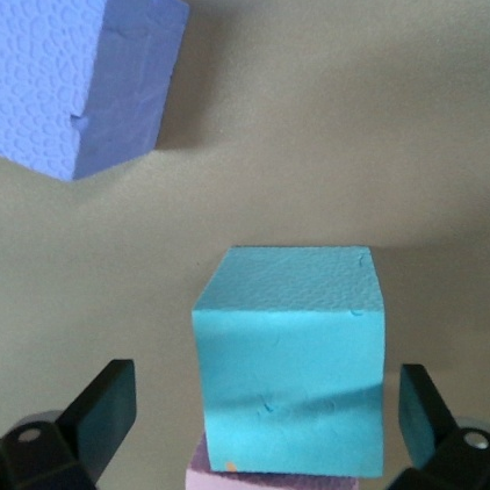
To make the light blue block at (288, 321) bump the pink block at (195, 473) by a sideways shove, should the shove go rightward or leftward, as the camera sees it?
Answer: leftward
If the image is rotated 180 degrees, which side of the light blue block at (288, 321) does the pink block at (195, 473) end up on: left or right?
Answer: right
